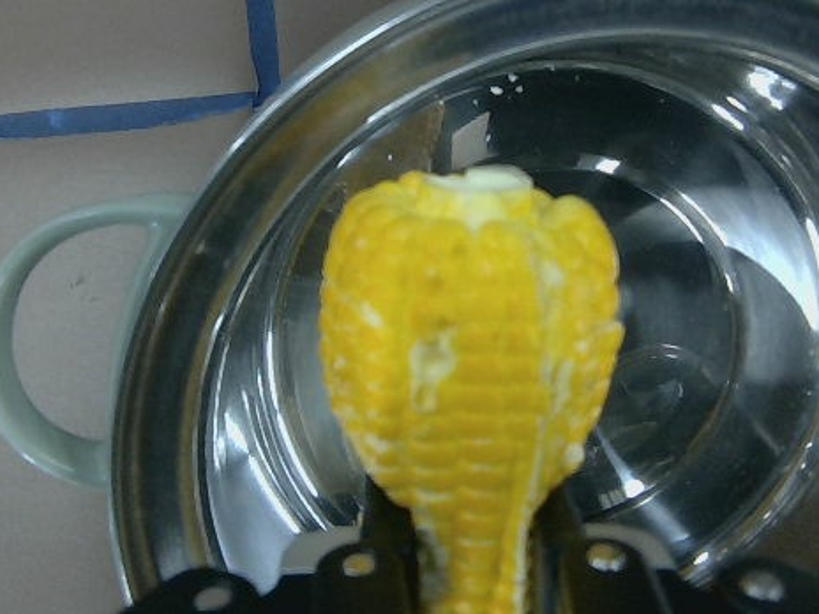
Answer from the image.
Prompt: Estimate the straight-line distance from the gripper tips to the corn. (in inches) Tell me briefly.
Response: 1.7 in from the fingertips.

